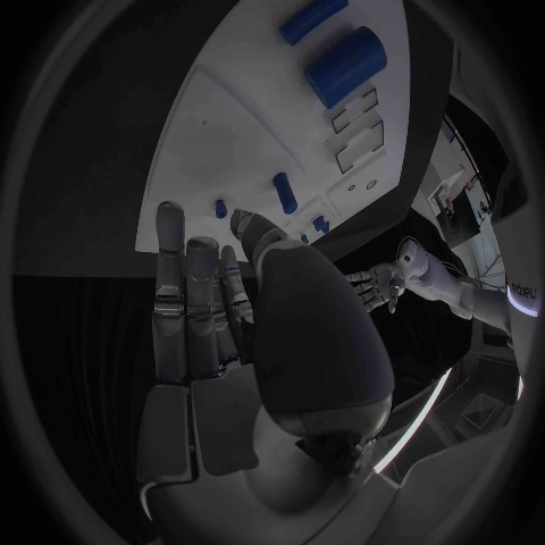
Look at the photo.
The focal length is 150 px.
Prompt: I need to know: is pixel (x=304, y=149) over 21 centimetres from the camera? Yes or no?
Response: No.

Prompt: Distance of pixel (x=183, y=122) relative to pixel (x=326, y=195) (centimetres)? Digits only.
Response: 22.8

Prompt: Hey, which is nearer the camera, pixel (x=326, y=195) or pixel (x=183, y=122)?
Response: pixel (x=183, y=122)

Prompt: Tell me the distance from the camera to pixel (x=181, y=137). [centimetres] Digits only.
Response: 8.7

